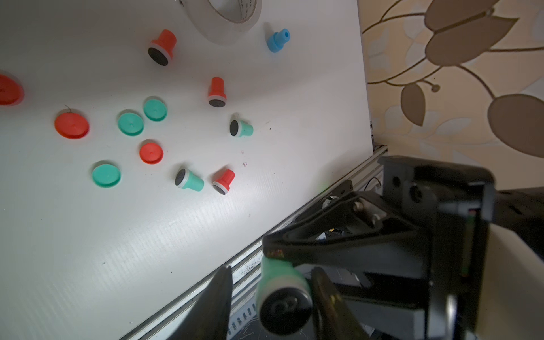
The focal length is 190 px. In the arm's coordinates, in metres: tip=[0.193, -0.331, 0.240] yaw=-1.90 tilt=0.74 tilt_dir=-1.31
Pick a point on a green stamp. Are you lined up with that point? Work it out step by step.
Green stamp: at (279, 282)
Spot straight below the gripper: (271, 276)
Offset right in the image ≈ -0.004 m
Offset up in the image ≈ 0.004 m
Image right, in the arm's axes = (cos(yaw), sin(yaw)) = (cos(-1.90), sin(-1.90)) = (-0.323, -0.946)
Image up, in the arm's axes = (-sin(yaw), cos(yaw)) = (0.946, -0.323)
Move = offset right × image right + offset up × image up = -0.004 × (-0.323, -0.946) + 0.004 × (0.946, -0.323) = (0.005, 0.002) m
New position = tip + move = (0.193, -0.331) + (0.005, 0.002) = (0.198, -0.329) m
Length of the move = √(0.005² + 0.002²) = 0.005 m
Lined up (within 0.02 m)? 0.005 < 0.02, so yes
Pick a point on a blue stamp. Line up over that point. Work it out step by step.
Blue stamp: at (277, 39)
Spot straight below the gripper: (271, 276)
Offset right in the image ≈ 0.154 m
Offset up in the image ≈ 0.232 m
Image right, in the arm's axes = (cos(yaw), sin(yaw)) = (cos(-1.90), sin(-1.90)) = (-0.323, -0.946)
Image up, in the arm's axes = (-sin(yaw), cos(yaw)) = (0.946, -0.323)
Move = offset right × image right + offset up × image up = 0.154 × (-0.323, -0.946) + 0.232 × (0.946, -0.323) = (0.170, -0.221) m
New position = tip + move = (0.193, -0.331) + (0.170, -0.221) = (0.363, -0.552) m
Length of the move = √(0.170² + (-0.221)²) = 0.279 m
Lined up already (within 0.02 m)? 0.279 ≥ 0.02, so no
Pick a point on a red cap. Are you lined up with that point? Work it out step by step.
Red cap: at (152, 152)
Spot straight below the gripper: (271, 276)
Offset right in the image ≈ -0.029 m
Offset up in the image ≈ 0.058 m
Image right, in the arm's axes = (cos(yaw), sin(yaw)) = (cos(-1.90), sin(-1.90)) = (-0.323, -0.946)
Image up, in the arm's axes = (-sin(yaw), cos(yaw)) = (0.946, -0.323)
Move = offset right × image right + offset up × image up = -0.029 × (-0.323, -0.946) + 0.058 × (0.946, -0.323) = (0.064, 0.009) m
New position = tip + move = (0.193, -0.331) + (0.064, 0.009) = (0.257, -0.322) m
Length of the move = √(0.064² + 0.009²) = 0.065 m
Lined up (within 0.02 m)? 0.065 ≥ 0.02, so no
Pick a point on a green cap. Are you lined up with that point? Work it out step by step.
Green cap: at (131, 123)
Spot straight below the gripper: (271, 276)
Offset right in the image ≈ -0.050 m
Offset up in the image ≈ 0.091 m
Image right, in the arm's axes = (cos(yaw), sin(yaw)) = (cos(-1.90), sin(-1.90)) = (-0.323, -0.946)
Image up, in the arm's axes = (-sin(yaw), cos(yaw)) = (0.946, -0.323)
Move = offset right × image right + offset up × image up = -0.050 × (-0.323, -0.946) + 0.091 × (0.946, -0.323) = (0.102, 0.018) m
New position = tip + move = (0.193, -0.331) + (0.102, 0.018) = (0.295, -0.313) m
Length of the move = √(0.102² + 0.018²) = 0.104 m
Lined up (within 0.02 m)? 0.104 ≥ 0.02, so no
